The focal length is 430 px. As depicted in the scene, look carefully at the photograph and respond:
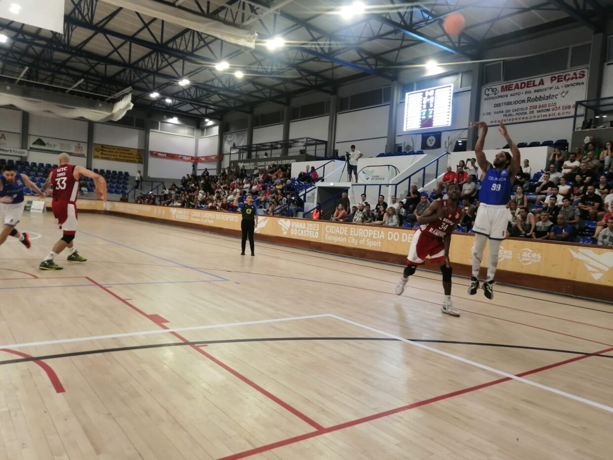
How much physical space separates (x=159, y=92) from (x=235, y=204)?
17.6 m

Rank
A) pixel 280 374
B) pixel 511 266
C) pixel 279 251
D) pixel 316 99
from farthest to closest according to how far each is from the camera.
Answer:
pixel 316 99
pixel 279 251
pixel 511 266
pixel 280 374

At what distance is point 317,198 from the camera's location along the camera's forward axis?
68.9 ft

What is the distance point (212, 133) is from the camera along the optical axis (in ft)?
136

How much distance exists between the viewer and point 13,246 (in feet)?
34.9

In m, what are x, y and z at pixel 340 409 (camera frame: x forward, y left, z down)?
(3.05, -0.24, 1.27)

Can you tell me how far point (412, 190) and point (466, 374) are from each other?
11.6m

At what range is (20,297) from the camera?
5.78 metres

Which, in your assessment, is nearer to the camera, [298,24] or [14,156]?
[298,24]

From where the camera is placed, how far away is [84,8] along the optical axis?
64.4ft

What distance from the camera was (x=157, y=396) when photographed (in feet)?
10.0

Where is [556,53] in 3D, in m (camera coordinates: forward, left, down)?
(18.31, -10.66, -7.54)

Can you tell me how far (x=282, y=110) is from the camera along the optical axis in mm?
33562

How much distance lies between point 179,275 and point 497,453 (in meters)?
6.84

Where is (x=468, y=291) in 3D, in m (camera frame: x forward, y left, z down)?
(6.26, -2.37, 0.90)

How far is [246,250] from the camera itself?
563 inches

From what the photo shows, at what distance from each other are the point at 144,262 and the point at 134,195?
31375 mm

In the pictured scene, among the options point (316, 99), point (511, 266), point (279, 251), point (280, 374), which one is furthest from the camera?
point (316, 99)

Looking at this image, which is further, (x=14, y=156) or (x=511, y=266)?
(x=14, y=156)

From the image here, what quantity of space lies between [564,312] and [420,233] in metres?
2.97

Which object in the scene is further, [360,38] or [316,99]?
[316,99]

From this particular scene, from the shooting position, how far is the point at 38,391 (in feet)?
9.89

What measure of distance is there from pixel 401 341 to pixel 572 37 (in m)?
18.8
